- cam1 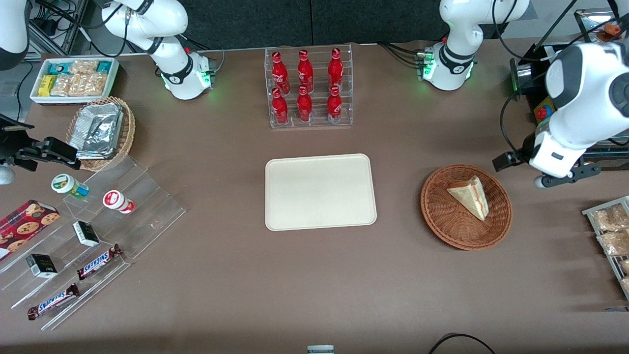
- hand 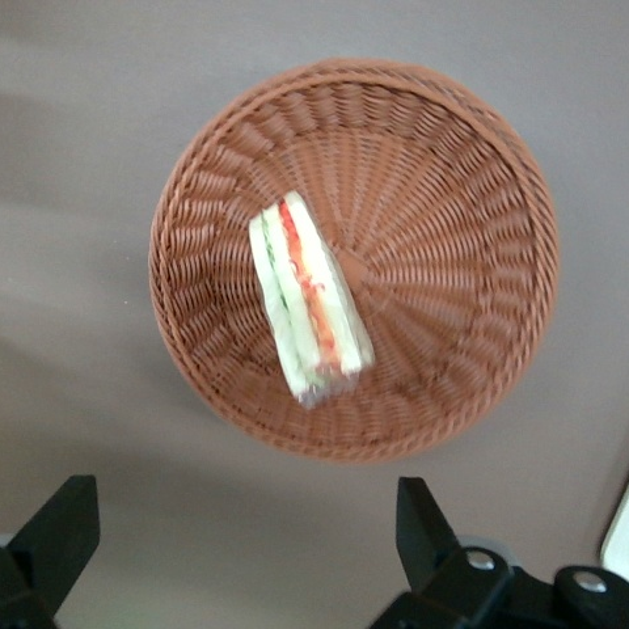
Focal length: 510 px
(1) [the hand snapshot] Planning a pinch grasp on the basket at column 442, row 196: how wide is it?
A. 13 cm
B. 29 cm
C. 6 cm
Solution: B. 29 cm
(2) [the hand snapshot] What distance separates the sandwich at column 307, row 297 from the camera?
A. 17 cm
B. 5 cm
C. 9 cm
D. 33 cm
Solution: D. 33 cm
